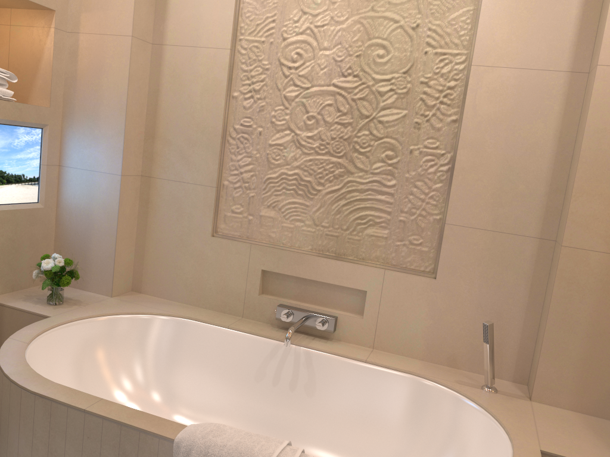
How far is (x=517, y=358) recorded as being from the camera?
2.14 m

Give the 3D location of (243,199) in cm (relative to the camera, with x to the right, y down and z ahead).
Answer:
(-29, -14, 250)

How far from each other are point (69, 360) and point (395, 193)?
1.54 m

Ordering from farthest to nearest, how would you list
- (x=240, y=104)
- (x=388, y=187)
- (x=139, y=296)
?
(x=139, y=296), (x=240, y=104), (x=388, y=187)

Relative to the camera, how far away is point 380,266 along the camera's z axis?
230 cm

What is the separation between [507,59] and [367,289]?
1.09 metres

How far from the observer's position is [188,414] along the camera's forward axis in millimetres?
2312

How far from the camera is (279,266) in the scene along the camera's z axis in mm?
2444

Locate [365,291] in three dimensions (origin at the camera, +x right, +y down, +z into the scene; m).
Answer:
(0.27, 0.28, 2.36)

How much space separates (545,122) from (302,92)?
1.01 m

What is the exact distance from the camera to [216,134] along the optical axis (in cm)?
249

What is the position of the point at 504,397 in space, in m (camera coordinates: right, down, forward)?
(0.76, 0.64, 2.00)

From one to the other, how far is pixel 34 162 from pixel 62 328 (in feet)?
2.76

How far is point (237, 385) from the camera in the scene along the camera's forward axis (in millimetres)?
2300

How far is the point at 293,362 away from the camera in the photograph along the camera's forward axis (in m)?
2.27

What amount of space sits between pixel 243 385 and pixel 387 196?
1.03m

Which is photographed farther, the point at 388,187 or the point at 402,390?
the point at 388,187

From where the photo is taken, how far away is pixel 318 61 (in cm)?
232

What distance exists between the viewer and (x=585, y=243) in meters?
1.89

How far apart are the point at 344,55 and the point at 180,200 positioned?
103 centimetres

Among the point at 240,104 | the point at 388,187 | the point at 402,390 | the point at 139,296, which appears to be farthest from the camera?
the point at 139,296

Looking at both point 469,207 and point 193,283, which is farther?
point 193,283

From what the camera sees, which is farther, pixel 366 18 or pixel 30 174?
pixel 30 174
